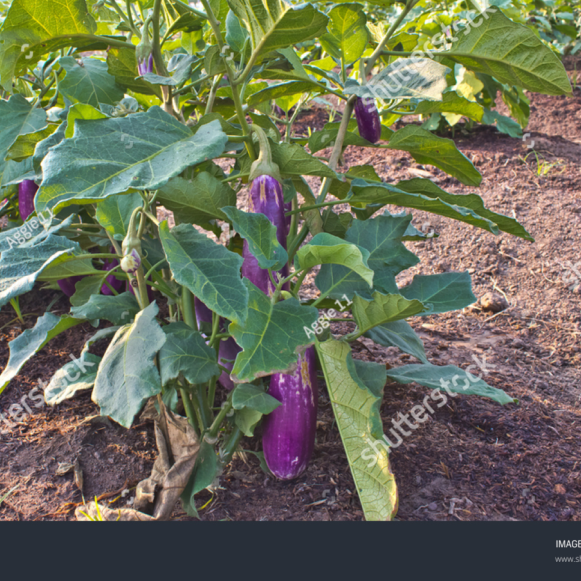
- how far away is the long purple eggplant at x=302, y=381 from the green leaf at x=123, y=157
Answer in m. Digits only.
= 0.283
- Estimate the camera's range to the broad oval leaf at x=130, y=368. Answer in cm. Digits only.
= 64.1
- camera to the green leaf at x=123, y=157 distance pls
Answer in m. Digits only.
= 0.588
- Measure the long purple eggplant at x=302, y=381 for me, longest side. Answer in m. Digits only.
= 0.326
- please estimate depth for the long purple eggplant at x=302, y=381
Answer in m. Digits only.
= 0.733
